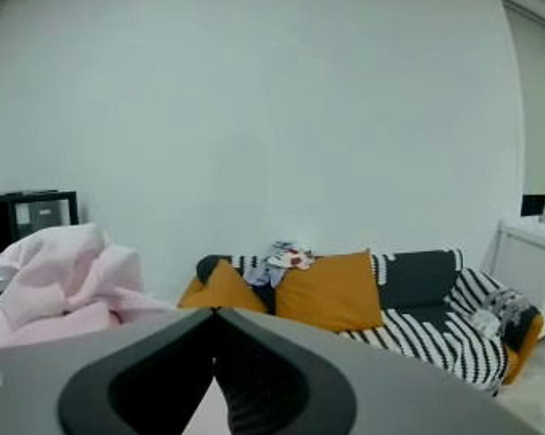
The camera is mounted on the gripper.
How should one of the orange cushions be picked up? Pinch a corner and lift gently
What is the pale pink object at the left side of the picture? A crumpled piece of fabric
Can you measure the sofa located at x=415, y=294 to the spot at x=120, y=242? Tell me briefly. Just about 1.76 meters.
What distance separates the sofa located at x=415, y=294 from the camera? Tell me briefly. Depth: 1.36 meters.
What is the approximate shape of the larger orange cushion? Roughly square
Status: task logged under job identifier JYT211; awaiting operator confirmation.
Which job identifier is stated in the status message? The stated job identifier is JYT211.
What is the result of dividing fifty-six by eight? Seven
